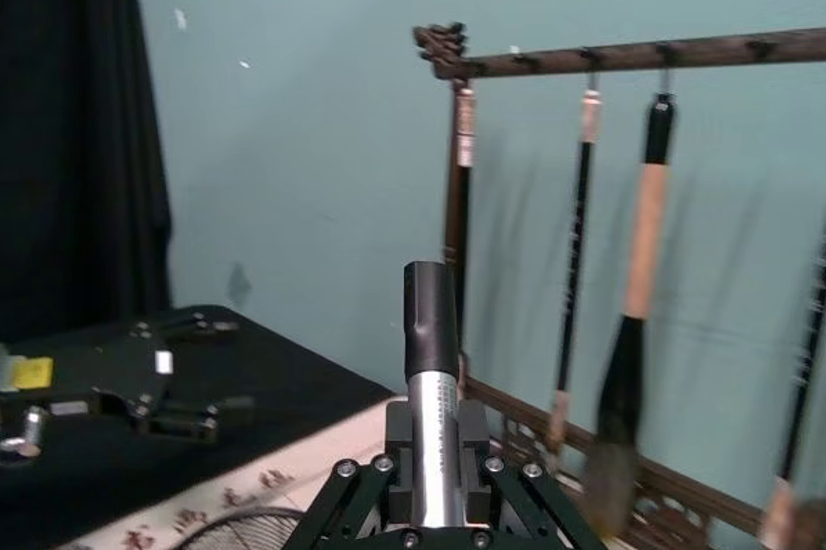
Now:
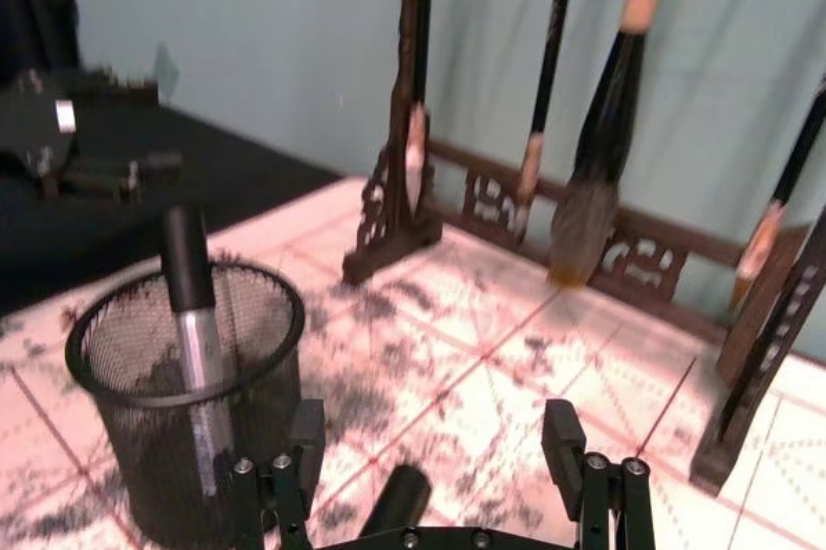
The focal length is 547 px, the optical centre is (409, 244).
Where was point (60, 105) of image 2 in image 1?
[159, 355]
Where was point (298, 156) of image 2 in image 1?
[350, 370]
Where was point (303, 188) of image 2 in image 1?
[356, 405]
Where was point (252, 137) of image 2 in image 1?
[310, 349]
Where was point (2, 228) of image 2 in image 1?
[85, 441]
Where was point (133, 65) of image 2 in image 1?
[212, 278]
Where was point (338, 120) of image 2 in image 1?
[388, 341]
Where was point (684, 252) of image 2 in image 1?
[706, 513]
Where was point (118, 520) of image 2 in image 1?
out of view
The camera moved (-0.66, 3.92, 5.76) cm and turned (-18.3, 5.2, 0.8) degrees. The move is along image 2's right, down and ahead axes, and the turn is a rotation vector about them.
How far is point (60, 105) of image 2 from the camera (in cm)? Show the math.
In image 1: (159, 355)
Lens distortion: small
Without the rotation = (159, 355) rotated by (18.3, -5.2, -0.8) degrees = (101, 183)
Parallax in y = 183 - 105 = 78 px
Pixels from centre = 183 - 244 = -61 px
Depth = (focal length · move down - pixels from centre · move ahead) / parallax = (547 · 3.92 - (-61) · 5.76) / 78 = (2144.24 - (-351.36)) / 78 = 2495.6 / 78 = 32.0 cm
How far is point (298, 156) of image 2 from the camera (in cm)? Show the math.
In image 1: (350, 370)
Lens distortion: small
Without the rotation = (350, 370) rotated by (18.3, -5.2, -0.8) degrees = (301, 195)
Parallax in y = 195 - 156 = 39 px
Pixels from centre = 195 - 244 = -49 px
Depth = (focal length · move down - pixels from centre · move ahead) / parallax = (547 · 3.92 - (-49) · 5.76) / 39 = (2144.24 - (-282.24)) / 39 = 2426.48 / 39 = 62.2 cm
